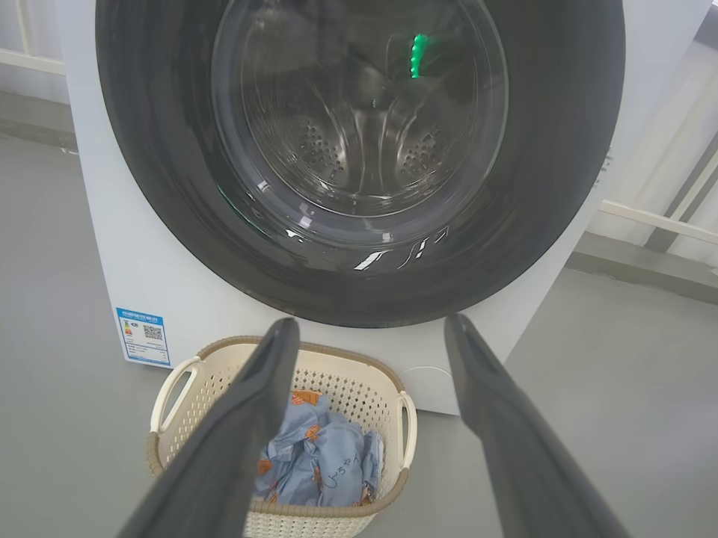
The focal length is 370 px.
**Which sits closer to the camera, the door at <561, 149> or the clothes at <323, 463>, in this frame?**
door

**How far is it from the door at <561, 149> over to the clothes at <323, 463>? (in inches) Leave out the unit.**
17.4

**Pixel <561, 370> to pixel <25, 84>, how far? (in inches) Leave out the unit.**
70.8

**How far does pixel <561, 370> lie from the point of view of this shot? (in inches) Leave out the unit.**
32.2

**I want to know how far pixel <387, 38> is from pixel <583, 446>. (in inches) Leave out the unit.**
29.1

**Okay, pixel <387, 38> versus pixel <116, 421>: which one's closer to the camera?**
pixel <387, 38>

